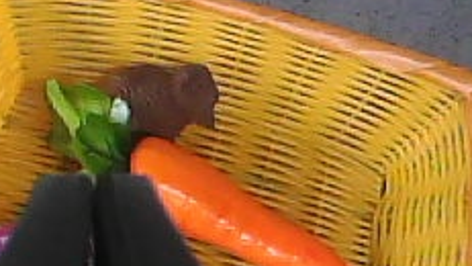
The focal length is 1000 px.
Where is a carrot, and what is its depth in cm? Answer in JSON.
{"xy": [213, 211], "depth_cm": 49.7}
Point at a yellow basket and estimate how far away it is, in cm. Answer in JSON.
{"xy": [358, 134], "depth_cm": 55.6}
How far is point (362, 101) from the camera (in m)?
0.55
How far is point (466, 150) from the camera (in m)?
0.51
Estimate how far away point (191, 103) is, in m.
0.53
